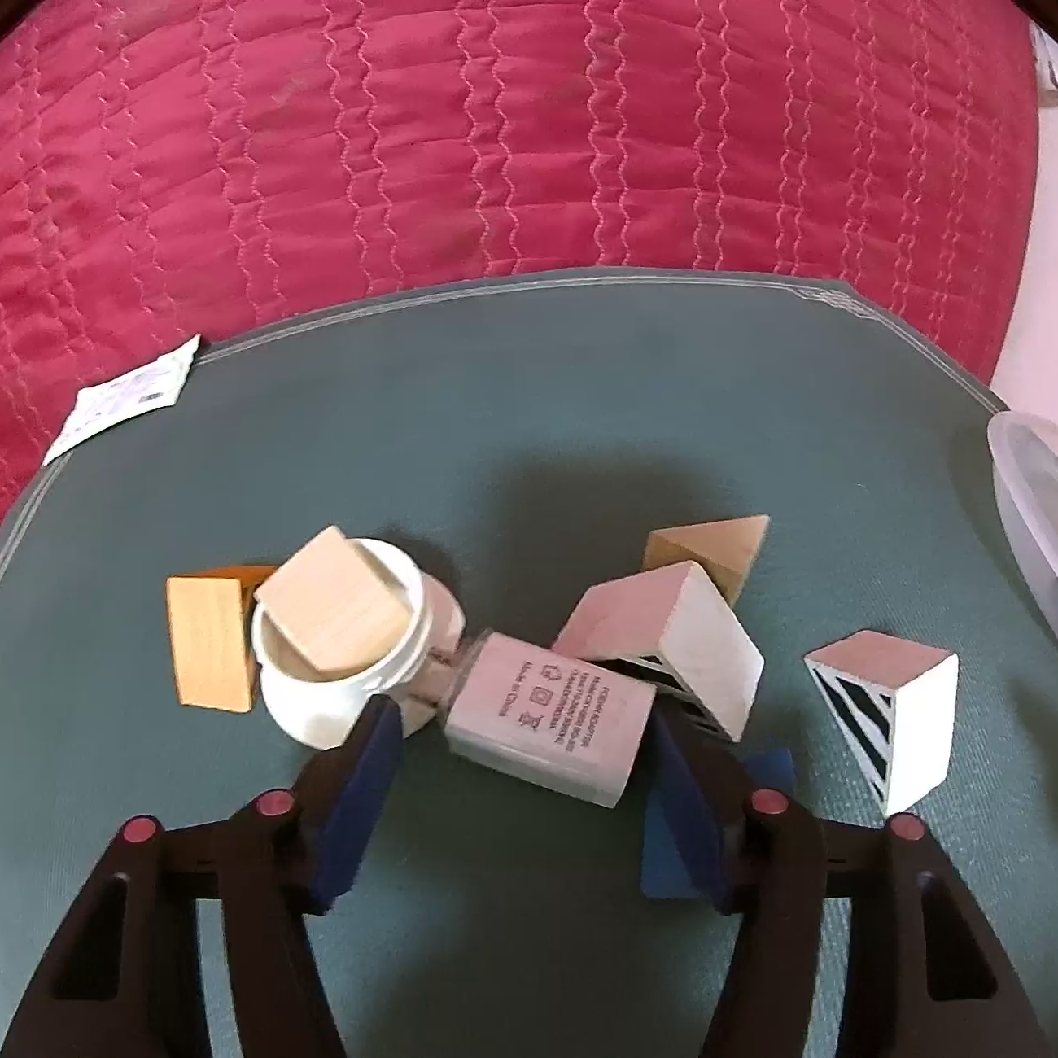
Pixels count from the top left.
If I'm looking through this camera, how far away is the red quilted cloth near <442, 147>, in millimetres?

Around 283 millimetres

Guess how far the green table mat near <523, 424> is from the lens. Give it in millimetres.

Around 219 millimetres

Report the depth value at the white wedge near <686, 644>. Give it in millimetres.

Around 113 millimetres

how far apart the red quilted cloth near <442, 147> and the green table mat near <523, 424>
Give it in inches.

Around 11.0 inches

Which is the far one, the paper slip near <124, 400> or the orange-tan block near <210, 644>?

The paper slip

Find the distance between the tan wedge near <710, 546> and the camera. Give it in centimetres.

Around 12.6 centimetres

